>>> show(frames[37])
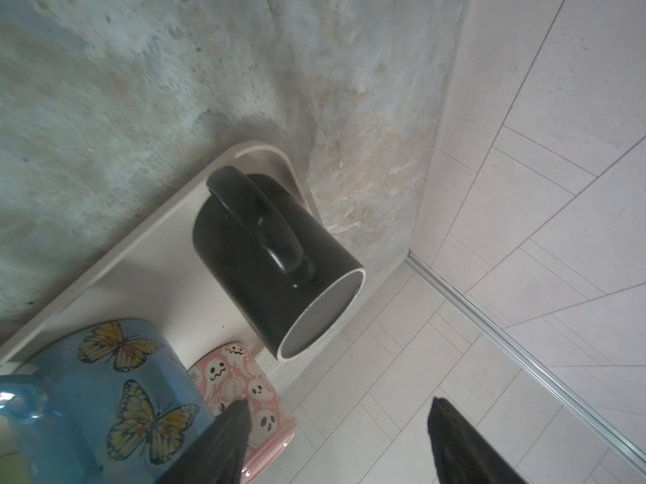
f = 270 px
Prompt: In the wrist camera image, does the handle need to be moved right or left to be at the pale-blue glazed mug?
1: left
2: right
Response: 1

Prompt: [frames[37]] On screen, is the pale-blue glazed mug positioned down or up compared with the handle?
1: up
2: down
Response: 2

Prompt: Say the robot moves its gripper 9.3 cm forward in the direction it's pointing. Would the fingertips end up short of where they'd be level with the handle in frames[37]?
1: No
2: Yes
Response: 1

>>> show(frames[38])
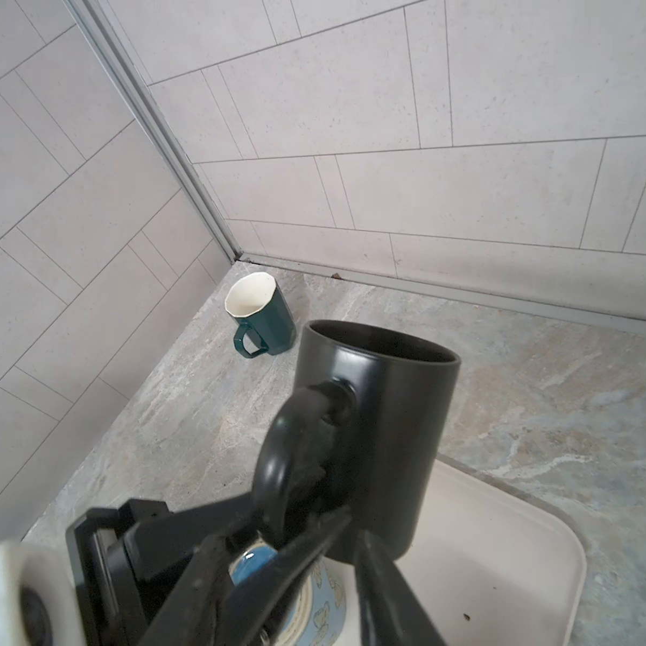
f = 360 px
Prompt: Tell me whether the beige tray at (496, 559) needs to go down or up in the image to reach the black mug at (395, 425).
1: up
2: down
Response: 1

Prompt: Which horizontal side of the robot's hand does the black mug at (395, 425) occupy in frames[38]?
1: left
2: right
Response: 2

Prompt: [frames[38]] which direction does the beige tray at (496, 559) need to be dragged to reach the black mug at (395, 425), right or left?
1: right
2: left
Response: 2

